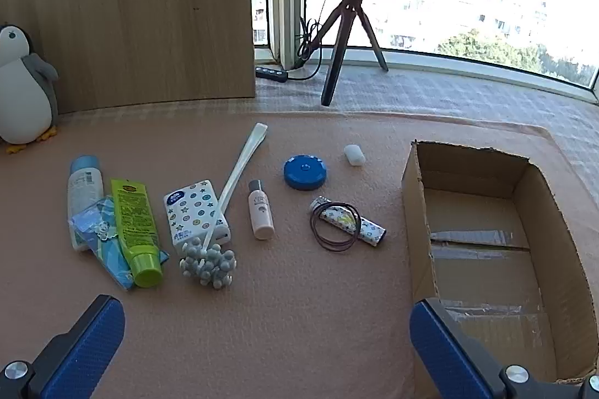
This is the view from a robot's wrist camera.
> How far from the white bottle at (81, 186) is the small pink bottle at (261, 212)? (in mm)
Approximately 222 mm.
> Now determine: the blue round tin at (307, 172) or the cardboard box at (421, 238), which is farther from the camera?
The blue round tin.
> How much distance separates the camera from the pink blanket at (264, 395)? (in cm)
Approximately 23.5 cm.
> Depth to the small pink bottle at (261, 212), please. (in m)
Approximately 0.341 m.
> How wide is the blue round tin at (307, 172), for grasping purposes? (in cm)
Approximately 5.0 cm.
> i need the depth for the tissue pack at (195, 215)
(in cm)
Approximately 32.5 cm.
